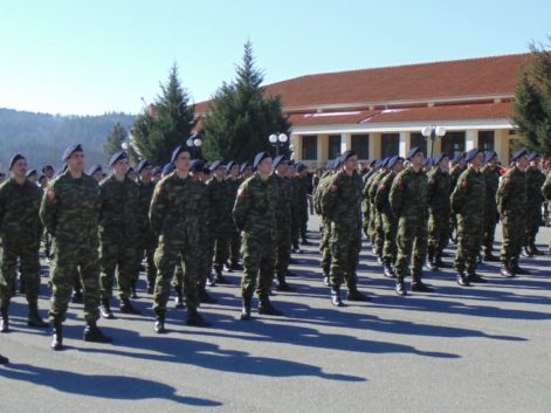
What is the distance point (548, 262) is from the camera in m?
13.6

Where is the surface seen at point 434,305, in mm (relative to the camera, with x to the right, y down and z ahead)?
(2066, 1293, 9562)

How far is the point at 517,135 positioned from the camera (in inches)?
1192

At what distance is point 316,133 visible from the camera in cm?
4566

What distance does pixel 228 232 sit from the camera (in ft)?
40.4

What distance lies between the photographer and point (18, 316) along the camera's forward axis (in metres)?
9.17

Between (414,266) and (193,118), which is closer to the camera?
(414,266)

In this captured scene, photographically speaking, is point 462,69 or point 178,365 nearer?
point 178,365

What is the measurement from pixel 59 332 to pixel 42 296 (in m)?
3.74

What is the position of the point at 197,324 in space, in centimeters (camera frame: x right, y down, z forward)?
(-92, 138, 847)

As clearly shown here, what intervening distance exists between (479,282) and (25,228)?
682 centimetres

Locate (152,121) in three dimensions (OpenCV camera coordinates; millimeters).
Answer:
(-6828, -4749, 40174)

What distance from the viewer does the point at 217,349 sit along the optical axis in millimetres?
7305

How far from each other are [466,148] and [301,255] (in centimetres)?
2681

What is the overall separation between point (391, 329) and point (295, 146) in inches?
1572

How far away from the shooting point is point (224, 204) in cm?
1215

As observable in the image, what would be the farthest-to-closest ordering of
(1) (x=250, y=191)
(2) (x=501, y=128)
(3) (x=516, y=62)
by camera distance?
(3) (x=516, y=62), (2) (x=501, y=128), (1) (x=250, y=191)

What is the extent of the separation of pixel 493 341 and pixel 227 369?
287 centimetres

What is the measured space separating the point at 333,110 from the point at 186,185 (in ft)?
131

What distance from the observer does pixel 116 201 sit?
359 inches

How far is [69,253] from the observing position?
7394 millimetres

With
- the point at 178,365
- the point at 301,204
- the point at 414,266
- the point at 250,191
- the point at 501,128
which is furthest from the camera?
the point at 501,128

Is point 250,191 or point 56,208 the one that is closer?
point 56,208
